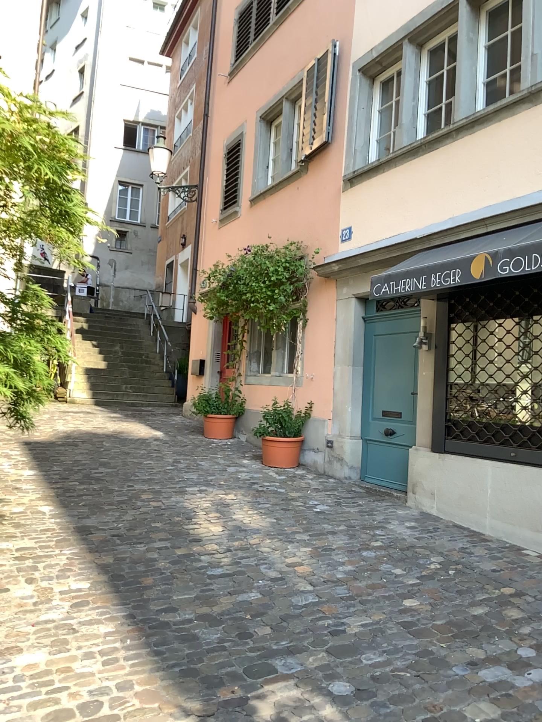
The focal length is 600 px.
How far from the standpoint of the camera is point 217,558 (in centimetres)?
385

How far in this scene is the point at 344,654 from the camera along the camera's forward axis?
274cm

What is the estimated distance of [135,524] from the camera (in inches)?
174

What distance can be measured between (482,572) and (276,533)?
1443 millimetres

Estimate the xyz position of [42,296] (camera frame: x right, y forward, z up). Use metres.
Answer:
(-0.87, 2.26, 0.24)

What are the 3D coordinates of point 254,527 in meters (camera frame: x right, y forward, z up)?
(-0.14, 4.52, -1.27)

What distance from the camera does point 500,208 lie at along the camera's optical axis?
187 inches

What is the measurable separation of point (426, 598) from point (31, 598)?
2.16 m

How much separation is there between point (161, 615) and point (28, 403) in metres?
1.29

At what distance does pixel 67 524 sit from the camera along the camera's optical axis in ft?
14.3

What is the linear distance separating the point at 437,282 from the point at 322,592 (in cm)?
240

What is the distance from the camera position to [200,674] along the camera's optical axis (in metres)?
2.53

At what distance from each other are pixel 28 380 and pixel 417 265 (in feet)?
10.9

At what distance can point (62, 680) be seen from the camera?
2420 mm

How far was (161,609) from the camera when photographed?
10.2ft

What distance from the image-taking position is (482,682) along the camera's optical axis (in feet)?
8.36

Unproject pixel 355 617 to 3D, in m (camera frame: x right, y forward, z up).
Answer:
(0.43, 3.12, -1.35)
